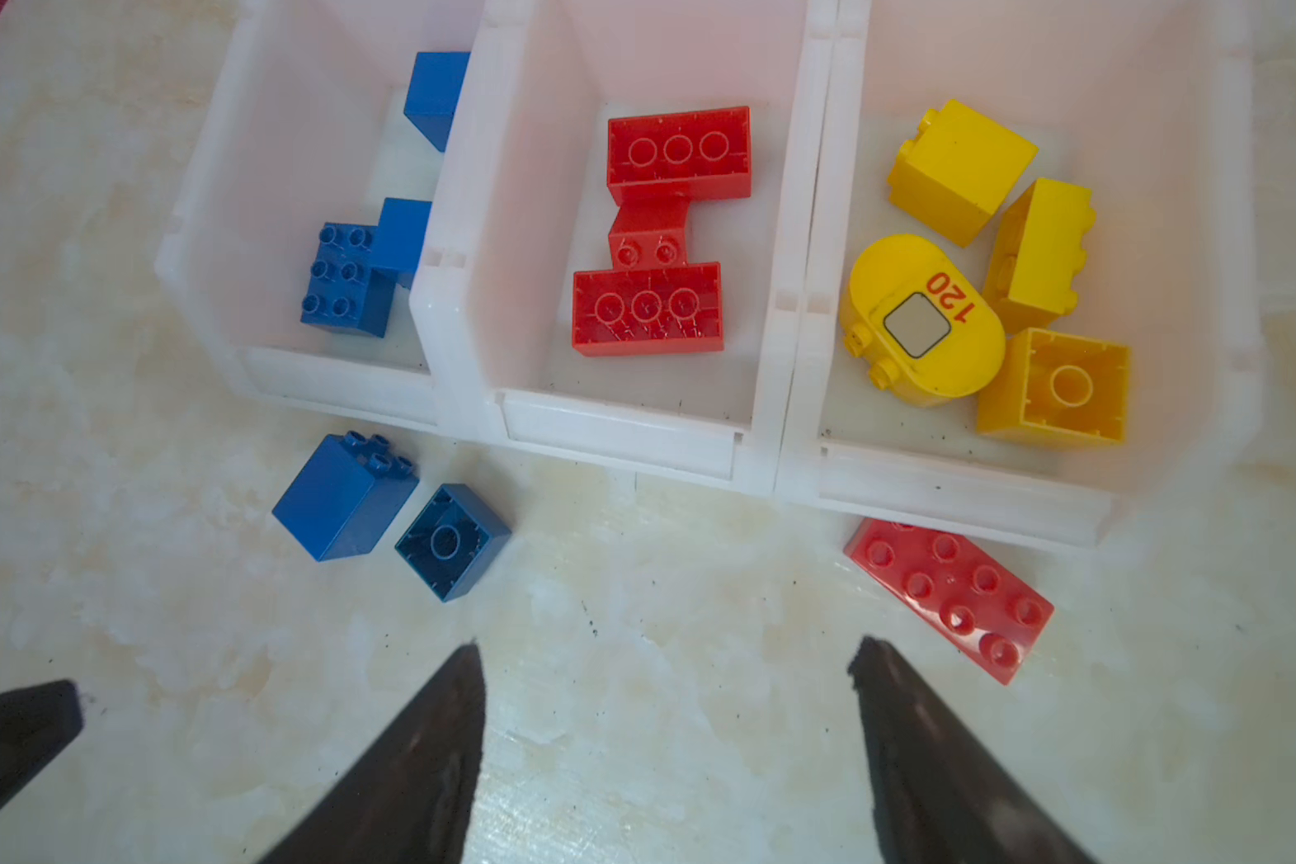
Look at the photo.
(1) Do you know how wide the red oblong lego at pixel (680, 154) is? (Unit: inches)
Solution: 1.5
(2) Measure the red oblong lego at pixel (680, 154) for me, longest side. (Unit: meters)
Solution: 0.064
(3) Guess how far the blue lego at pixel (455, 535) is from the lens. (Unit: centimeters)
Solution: 23.1
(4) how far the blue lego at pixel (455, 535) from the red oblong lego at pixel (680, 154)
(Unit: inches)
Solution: 7.2
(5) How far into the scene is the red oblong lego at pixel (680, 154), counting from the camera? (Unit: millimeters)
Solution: 252
